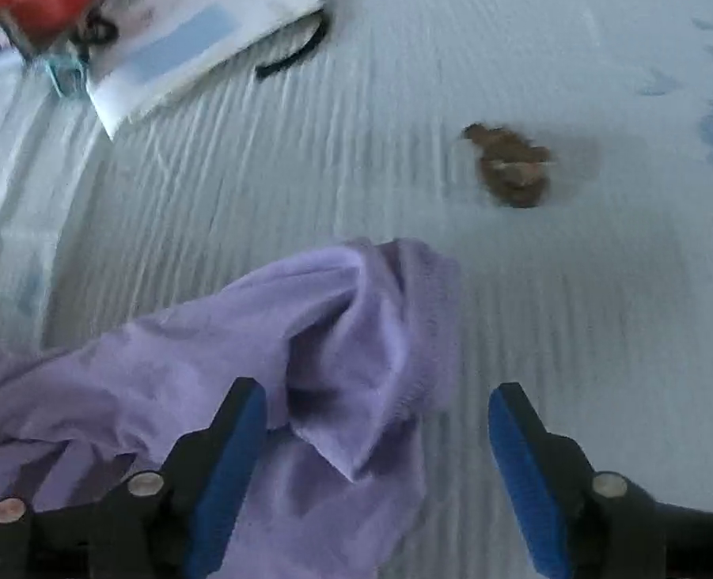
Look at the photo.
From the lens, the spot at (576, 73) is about 10.9 inches away.
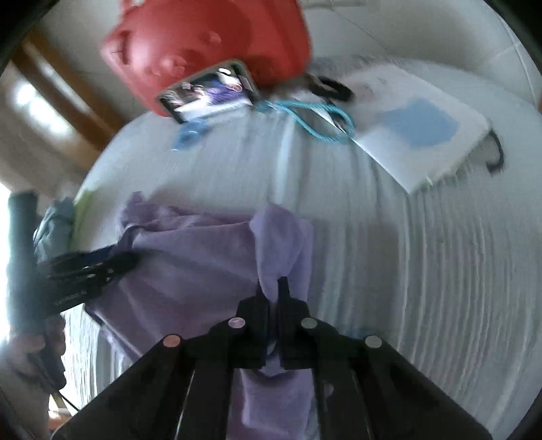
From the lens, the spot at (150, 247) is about 6.6 inches away.
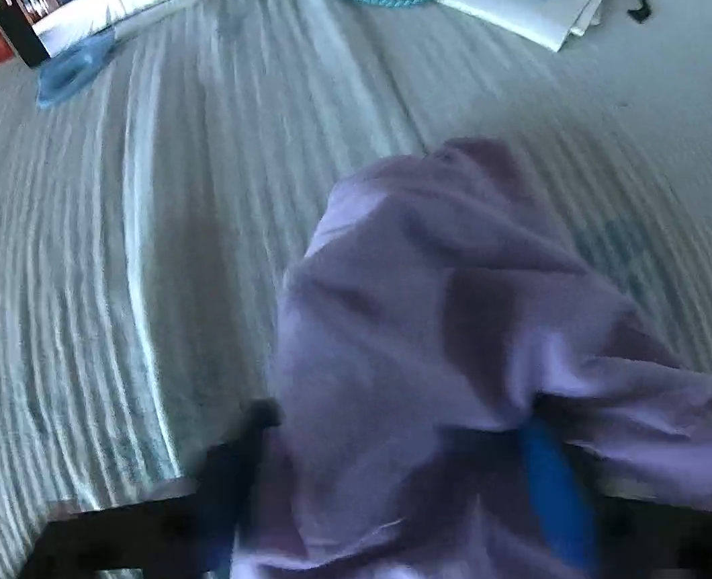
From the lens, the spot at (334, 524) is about 3.3 inches away.
